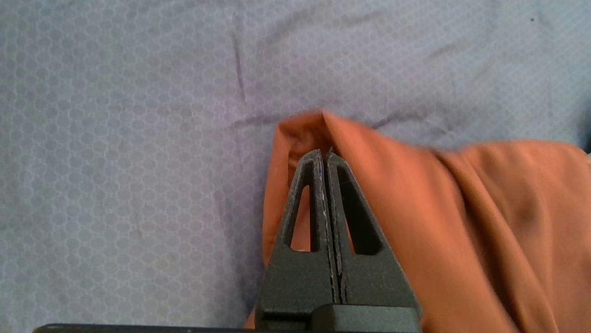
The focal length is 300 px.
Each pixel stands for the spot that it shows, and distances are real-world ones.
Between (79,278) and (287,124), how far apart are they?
6.07 inches

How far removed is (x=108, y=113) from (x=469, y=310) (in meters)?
0.255

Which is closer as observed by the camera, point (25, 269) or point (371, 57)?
point (25, 269)

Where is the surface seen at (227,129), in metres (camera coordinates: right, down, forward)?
(-0.045, -0.027, 0.200)

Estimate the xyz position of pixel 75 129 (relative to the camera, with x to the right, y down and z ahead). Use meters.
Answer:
(-0.131, -0.024, 0.178)

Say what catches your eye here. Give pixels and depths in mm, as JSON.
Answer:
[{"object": "brown garment", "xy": [438, 208], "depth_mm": 198}, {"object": "bed cover", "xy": [115, 162], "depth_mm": 182}]

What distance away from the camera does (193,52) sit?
197 millimetres

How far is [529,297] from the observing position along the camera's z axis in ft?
0.672

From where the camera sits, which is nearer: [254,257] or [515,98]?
[254,257]

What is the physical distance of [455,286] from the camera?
0.186m

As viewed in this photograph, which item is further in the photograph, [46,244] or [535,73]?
[535,73]

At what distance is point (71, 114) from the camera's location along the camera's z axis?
0.581 feet

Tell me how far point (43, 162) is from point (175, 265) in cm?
9.7

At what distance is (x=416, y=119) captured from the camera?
24.1cm

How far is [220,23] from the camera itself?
20.3cm

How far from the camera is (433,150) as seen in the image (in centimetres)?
24.2

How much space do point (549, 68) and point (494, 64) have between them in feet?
0.199

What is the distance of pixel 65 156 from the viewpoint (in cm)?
17.6
